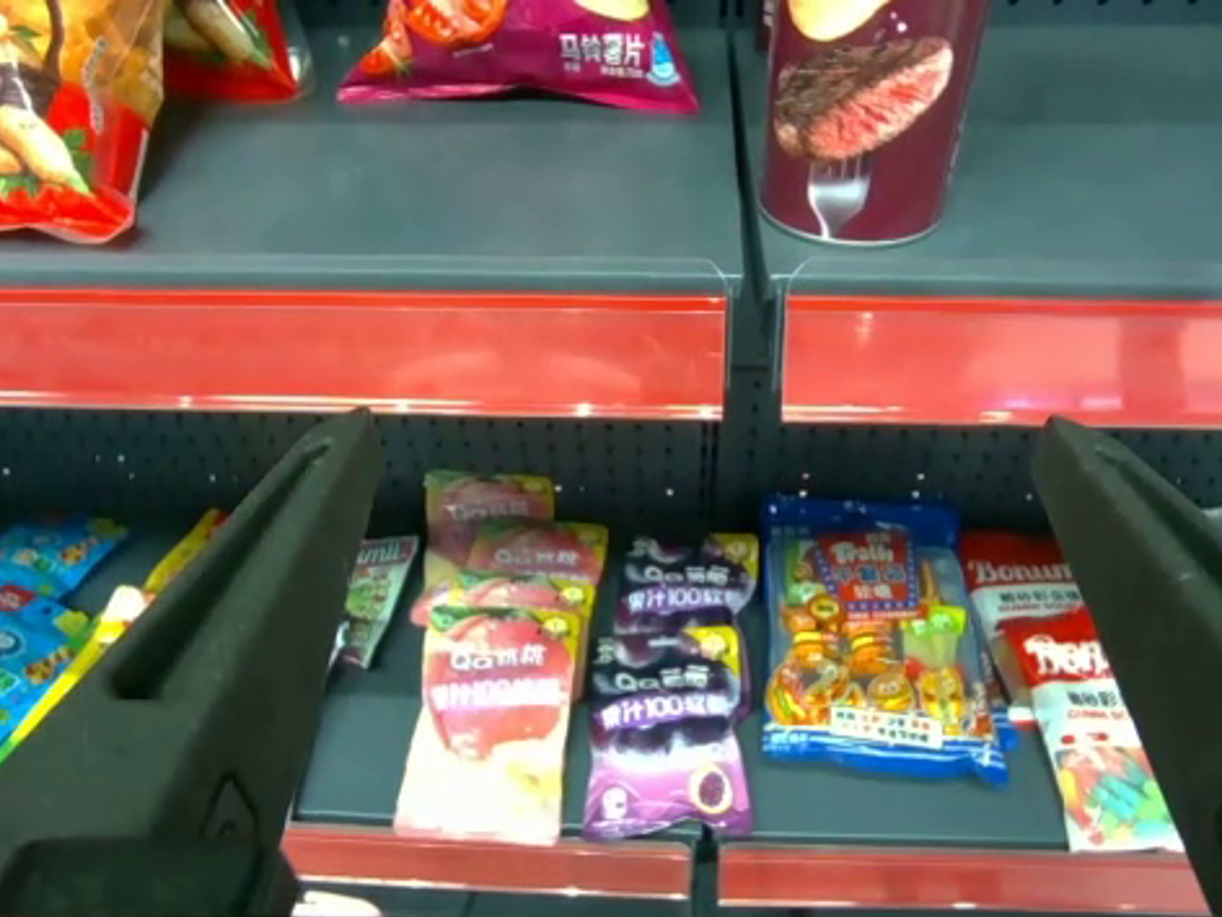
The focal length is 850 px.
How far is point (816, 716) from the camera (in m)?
0.579
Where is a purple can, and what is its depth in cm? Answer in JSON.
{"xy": [871, 55], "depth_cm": 24.7}
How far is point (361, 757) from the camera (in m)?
0.597
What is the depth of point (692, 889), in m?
0.561
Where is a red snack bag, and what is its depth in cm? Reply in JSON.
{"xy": [588, 50], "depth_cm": 37.3}
